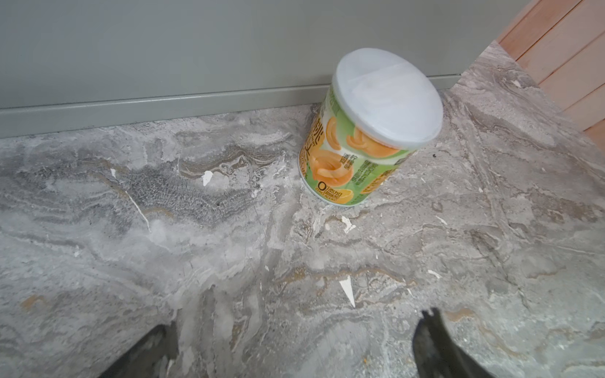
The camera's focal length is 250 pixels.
Estimate depth: the spot at column 277, row 137.
1) 460 mm
2) 227 mm
-> 2)
Say whether the spot at column 500, row 29 is located less than 500 mm from the camera that shot this.
1) Yes
2) No
-> 1)
What depth would a depth sensor at the camera report for the spot at column 364, row 81?
1) 251 mm
2) 152 mm
-> 2)
Would the spot at column 283, row 348 be more than 200 mm from the camera in this shot?
1) No
2) Yes
-> 1)
Depth to the spot at column 211, row 49, please.
1) 84 mm
2) 342 mm
3) 169 mm
4) 41 mm
-> 3)
Camera-to-spot at column 431, row 264 range?
1) 323 mm
2) 484 mm
3) 724 mm
4) 216 mm
-> 4)
